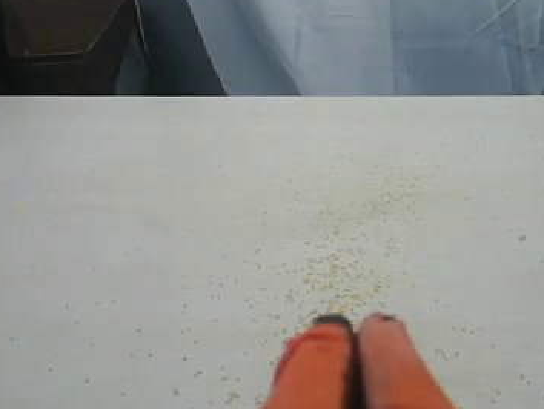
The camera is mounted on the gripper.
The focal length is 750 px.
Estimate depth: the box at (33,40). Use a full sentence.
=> In camera coordinates, the box at (33,40) has a depth of 1.152 m.
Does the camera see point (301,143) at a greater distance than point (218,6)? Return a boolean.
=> false
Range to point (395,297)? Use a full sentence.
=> The depth of point (395,297) is 0.451 m.
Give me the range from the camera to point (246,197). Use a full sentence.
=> The distance between the camera and point (246,197) comes out to 0.577 m.
